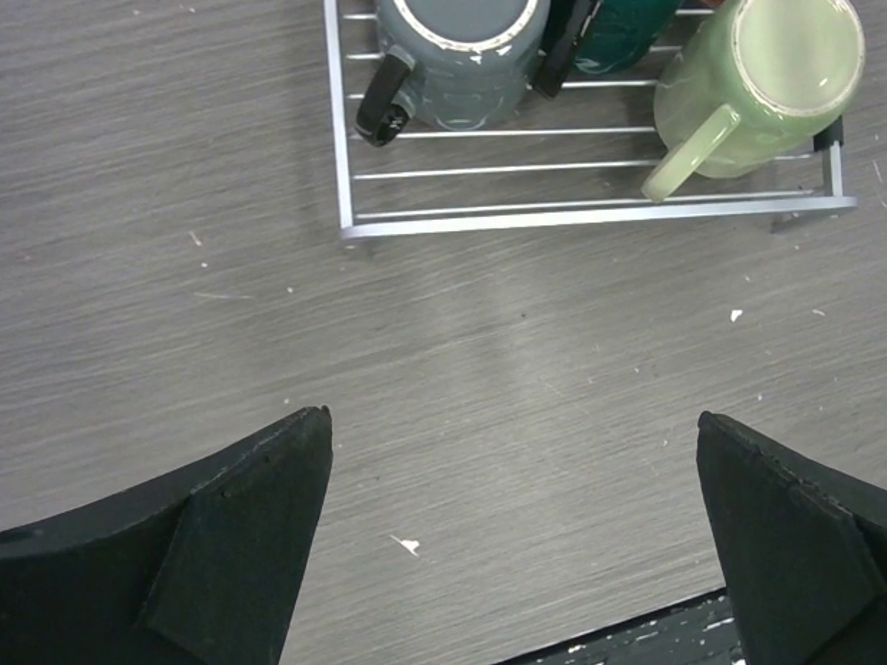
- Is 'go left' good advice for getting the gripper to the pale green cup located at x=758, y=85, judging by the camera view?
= no
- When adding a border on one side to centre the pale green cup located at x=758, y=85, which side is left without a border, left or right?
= left
